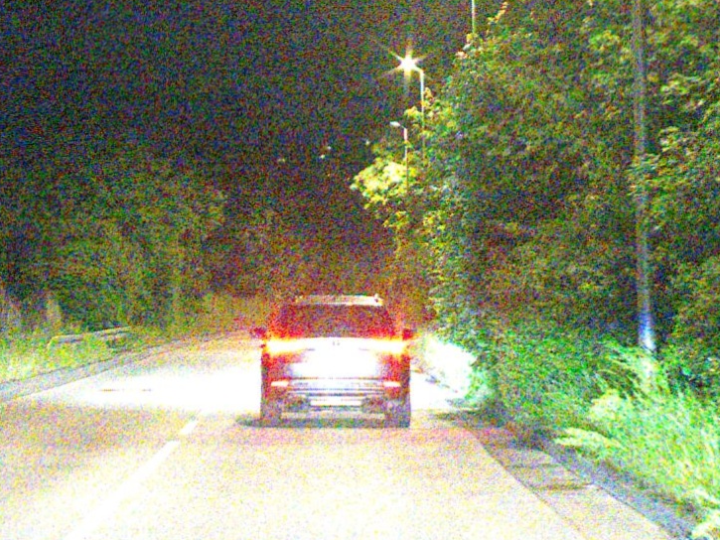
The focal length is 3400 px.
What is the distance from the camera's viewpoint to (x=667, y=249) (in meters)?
31.1

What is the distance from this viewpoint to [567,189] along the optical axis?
126ft

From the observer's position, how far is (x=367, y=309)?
39577 millimetres

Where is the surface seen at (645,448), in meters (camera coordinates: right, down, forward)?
(2.21, 1.37, 26.31)

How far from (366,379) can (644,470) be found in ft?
42.9

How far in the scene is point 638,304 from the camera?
99.4 feet

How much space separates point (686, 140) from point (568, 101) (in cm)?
781

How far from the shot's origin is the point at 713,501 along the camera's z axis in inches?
877

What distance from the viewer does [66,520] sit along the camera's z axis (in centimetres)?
2345

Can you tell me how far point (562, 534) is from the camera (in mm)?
22506

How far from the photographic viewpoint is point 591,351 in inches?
1330

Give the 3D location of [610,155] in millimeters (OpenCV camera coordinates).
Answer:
(2700, -1227, 36778)

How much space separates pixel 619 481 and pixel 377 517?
159 inches

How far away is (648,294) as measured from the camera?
1328 inches

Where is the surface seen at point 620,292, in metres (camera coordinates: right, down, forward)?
(2.30, 0.19, 30.06)
